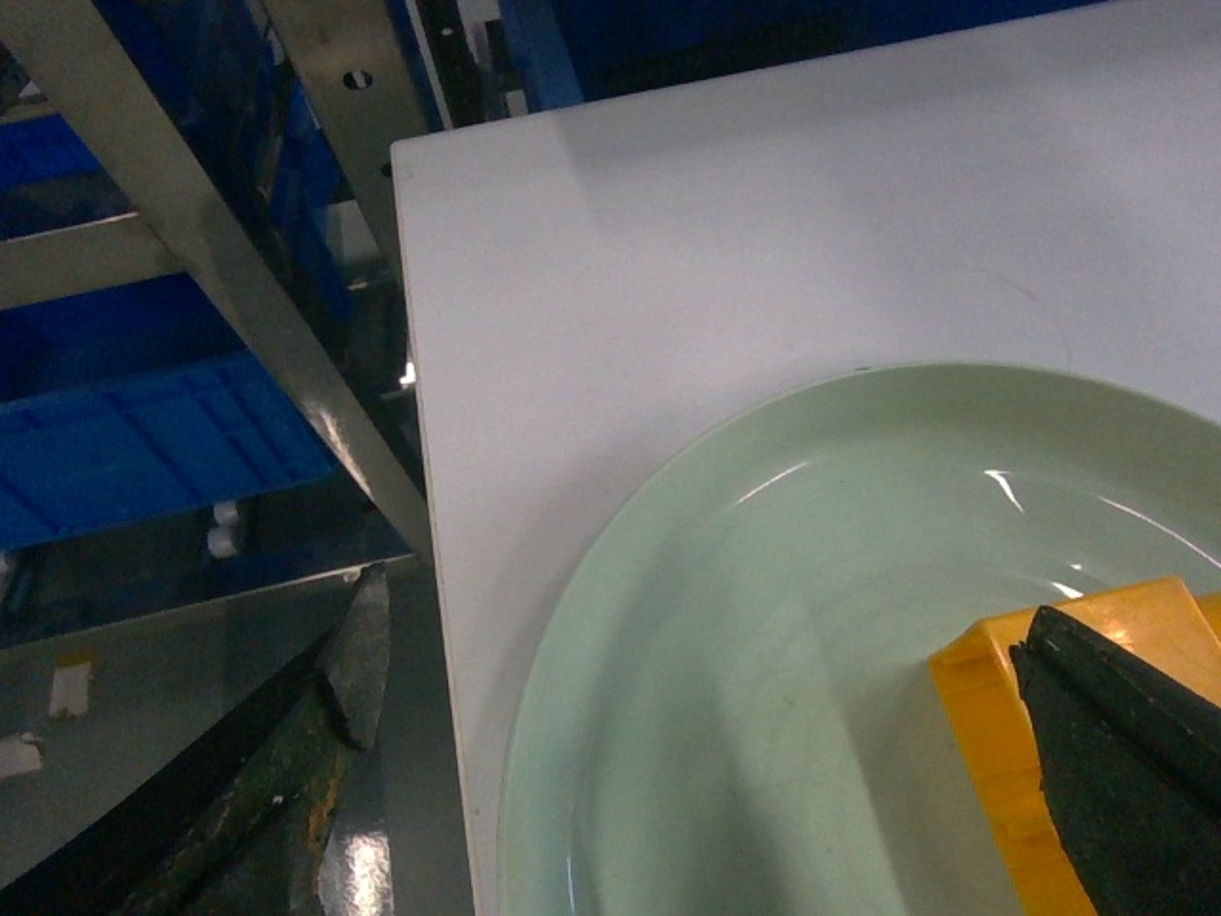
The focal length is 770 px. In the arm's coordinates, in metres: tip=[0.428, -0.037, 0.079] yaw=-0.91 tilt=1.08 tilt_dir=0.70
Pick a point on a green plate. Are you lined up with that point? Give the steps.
Green plate: at (764, 632)
Where the gripper would land if lowered straight down: (698, 746)
Error right in the picture: about 0.015 m
Error up in the picture: about 0.023 m
Picture right, in the arm's axes = (cos(yaw), sin(yaw)) = (cos(-0.91), sin(-0.91)) = (0.614, -0.790)
Picture up, in the arm's axes = (-sin(yaw), cos(yaw)) = (0.790, 0.614)
Move = error right * picture right + error up * picture up = 0.015 * (0.614, -0.790) + 0.023 * (0.790, 0.614) = (0.027, 0.002) m
New position = tip + move = (0.428, -0.037) + (0.027, 0.002) = (0.455, -0.035) m
Length of the move = sqrt(0.027^2 + 0.002^2) = 0.027 m
Lined up (within 0.02 m)? 0.027 >= 0.02, so no
